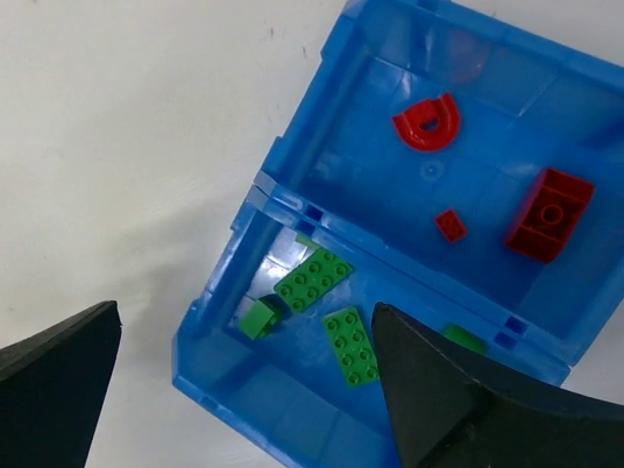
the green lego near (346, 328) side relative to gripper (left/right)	right
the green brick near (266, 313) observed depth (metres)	0.384
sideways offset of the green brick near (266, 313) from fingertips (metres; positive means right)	0.008
